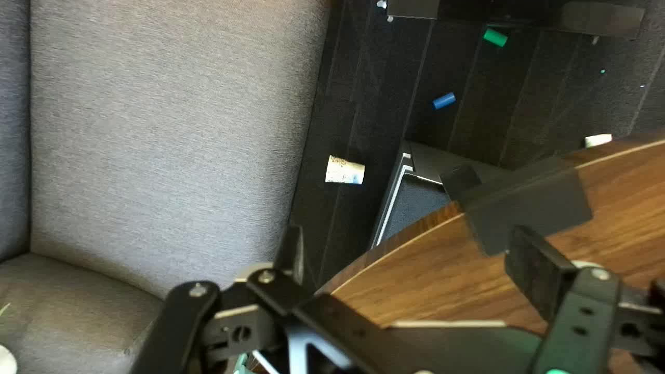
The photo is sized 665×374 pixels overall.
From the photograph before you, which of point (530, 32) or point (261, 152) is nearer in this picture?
point (261, 152)

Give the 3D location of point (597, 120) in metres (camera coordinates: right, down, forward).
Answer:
(0.745, -0.197, 1.085)

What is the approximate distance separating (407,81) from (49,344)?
1.129 m

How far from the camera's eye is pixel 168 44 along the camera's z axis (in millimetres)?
780

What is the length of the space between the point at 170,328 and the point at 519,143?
1.212 metres

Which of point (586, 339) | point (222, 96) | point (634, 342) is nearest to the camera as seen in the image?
point (586, 339)

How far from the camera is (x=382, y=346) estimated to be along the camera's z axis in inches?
3.14

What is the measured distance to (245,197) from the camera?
0.850 meters

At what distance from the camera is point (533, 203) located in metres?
0.176

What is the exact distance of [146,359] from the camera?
8.4cm

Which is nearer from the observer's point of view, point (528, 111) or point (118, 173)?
point (118, 173)

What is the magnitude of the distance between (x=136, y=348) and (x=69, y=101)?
0.580m

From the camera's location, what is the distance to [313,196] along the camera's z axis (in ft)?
4.192

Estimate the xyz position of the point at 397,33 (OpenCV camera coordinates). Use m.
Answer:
(0.181, -0.453, 1.107)

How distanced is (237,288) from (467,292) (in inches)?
4.89

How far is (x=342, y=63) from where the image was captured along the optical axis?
3.791 ft

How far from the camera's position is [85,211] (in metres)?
0.934

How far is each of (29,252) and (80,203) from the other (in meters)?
0.238

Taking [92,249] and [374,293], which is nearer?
[374,293]

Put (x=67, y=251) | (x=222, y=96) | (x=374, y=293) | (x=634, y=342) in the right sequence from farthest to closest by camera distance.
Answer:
(x=67, y=251)
(x=222, y=96)
(x=374, y=293)
(x=634, y=342)

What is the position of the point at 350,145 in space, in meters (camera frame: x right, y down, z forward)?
(0.049, -0.141, 1.213)

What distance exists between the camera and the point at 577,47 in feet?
3.431

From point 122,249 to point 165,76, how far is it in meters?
0.444
